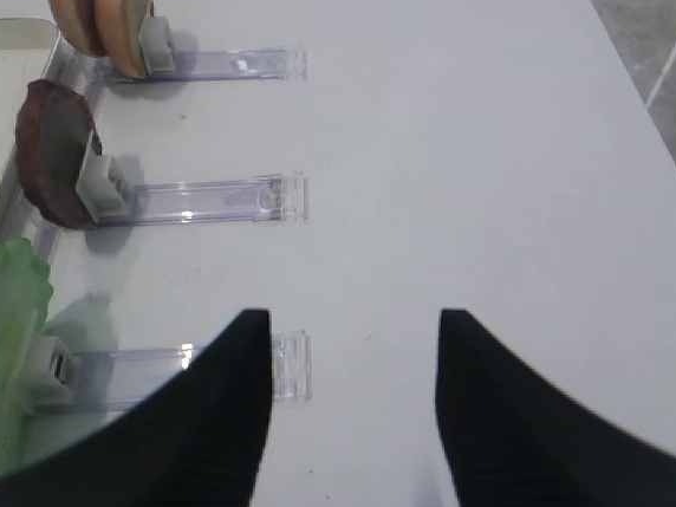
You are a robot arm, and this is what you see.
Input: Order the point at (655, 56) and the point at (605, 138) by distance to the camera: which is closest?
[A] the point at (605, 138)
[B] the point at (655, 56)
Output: [A]
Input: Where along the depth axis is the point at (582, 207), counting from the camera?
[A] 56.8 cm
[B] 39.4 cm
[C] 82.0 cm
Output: [B]
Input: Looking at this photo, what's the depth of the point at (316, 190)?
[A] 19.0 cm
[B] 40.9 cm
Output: [B]
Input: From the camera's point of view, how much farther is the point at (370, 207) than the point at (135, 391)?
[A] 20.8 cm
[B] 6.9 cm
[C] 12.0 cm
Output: [B]
